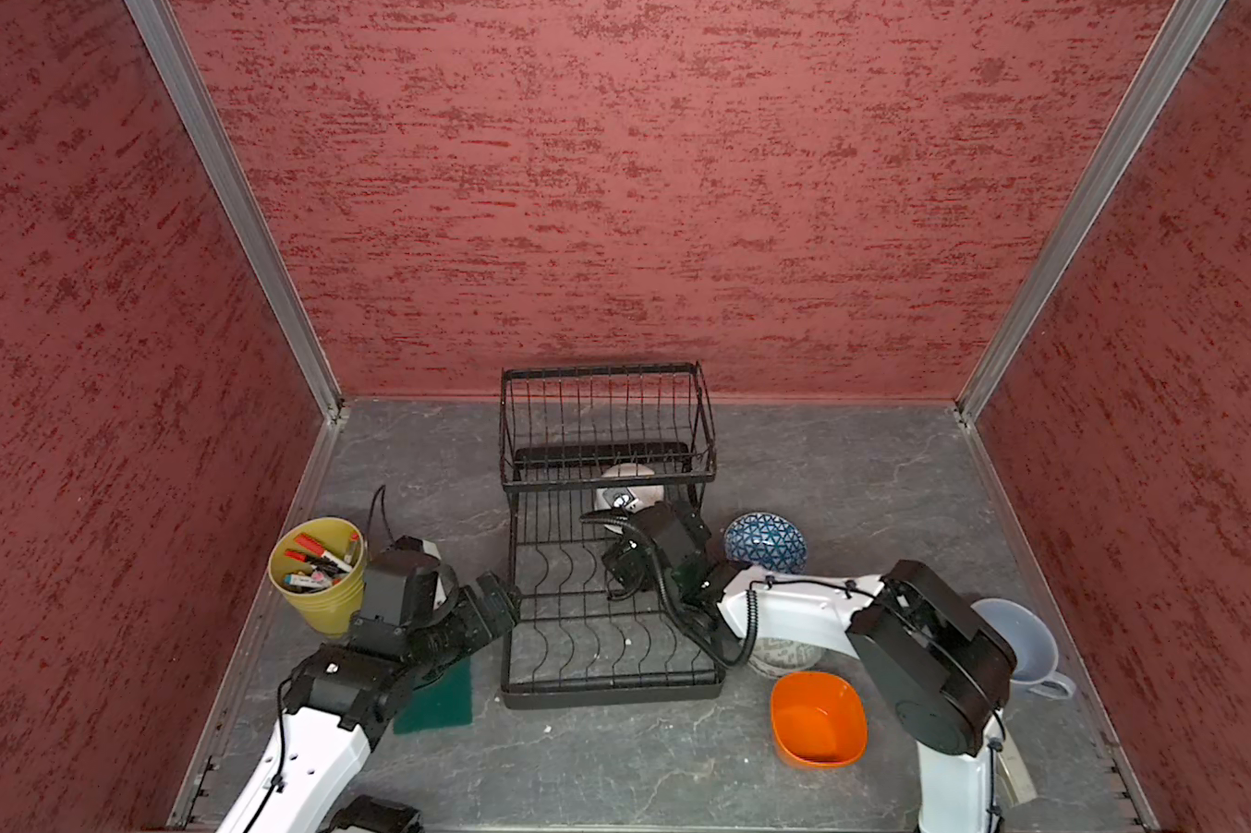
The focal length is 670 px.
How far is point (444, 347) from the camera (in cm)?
117.9
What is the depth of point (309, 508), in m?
1.107
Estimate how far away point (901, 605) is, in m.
0.568
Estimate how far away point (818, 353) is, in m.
1.184
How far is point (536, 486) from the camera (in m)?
0.803
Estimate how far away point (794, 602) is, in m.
0.608
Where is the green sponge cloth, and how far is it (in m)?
(443, 701), 0.878 m
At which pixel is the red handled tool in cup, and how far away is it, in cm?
(320, 560), 89.0 cm
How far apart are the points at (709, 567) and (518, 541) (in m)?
0.362
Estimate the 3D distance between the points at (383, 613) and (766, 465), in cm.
73.5
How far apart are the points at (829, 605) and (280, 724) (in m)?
0.451
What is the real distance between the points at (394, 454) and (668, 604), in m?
0.646
